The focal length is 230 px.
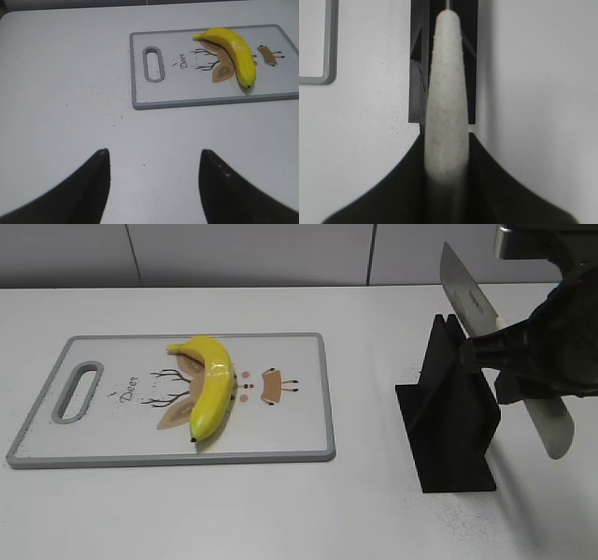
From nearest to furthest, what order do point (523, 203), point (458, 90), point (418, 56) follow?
point (523, 203) → point (458, 90) → point (418, 56)

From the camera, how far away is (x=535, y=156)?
27.0 centimetres

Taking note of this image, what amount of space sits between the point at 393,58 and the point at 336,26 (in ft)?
0.251

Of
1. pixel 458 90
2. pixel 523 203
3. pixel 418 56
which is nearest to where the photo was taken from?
pixel 523 203

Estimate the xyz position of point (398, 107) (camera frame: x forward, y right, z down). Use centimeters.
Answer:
(27.1, -6.0, 0.4)

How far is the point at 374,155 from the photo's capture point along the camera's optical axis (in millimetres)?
271

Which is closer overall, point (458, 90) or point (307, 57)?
point (458, 90)

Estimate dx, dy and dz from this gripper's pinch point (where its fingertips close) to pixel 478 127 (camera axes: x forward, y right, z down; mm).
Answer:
(149, 35, 3)

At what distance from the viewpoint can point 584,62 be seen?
0.269 metres

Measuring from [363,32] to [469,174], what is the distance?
23.9cm

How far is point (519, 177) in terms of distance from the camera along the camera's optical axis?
270 mm

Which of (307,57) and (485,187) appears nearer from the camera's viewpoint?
(485,187)

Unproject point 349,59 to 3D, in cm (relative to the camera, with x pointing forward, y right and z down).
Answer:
(27.2, -11.8, -5.2)

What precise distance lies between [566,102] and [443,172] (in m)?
0.234

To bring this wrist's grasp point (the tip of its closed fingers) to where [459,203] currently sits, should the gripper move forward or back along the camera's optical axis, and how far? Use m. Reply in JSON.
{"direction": "back", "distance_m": 0.036}

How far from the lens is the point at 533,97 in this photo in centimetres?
27.0

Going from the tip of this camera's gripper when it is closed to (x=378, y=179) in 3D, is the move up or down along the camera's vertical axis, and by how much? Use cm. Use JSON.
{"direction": "down", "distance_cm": 6.3}

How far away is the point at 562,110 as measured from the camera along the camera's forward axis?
270 mm

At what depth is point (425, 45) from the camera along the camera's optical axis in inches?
5.60

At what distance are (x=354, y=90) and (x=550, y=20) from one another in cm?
24.3

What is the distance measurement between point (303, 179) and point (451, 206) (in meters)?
0.259

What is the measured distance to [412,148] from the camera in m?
0.100

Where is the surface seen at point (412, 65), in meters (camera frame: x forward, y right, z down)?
(0.268, -0.044, -0.044)

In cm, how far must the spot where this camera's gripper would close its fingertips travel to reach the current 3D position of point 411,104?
15.4

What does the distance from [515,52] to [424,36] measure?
15.7 centimetres

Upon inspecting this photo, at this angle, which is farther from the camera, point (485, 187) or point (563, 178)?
point (563, 178)

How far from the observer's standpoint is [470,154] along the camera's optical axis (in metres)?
0.094
